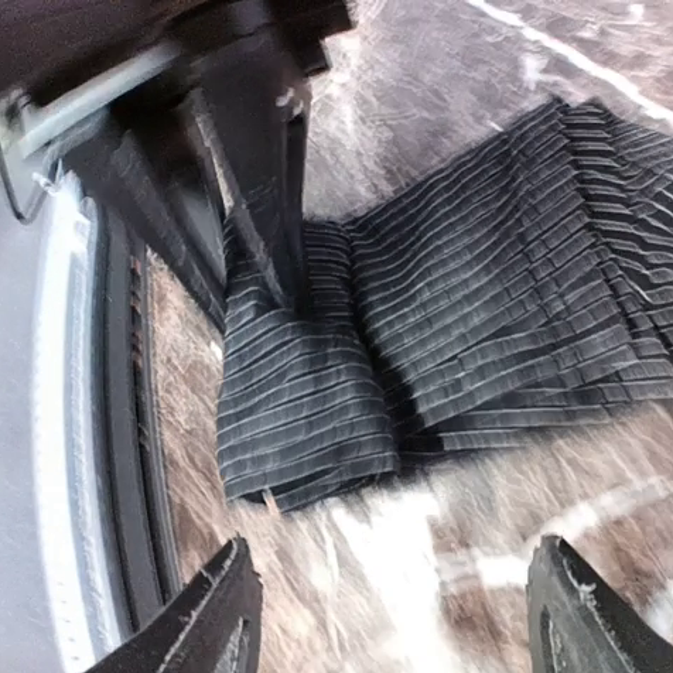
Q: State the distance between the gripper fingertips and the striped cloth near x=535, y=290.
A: The fingertips are 7.9cm from the striped cloth near x=535, y=290.
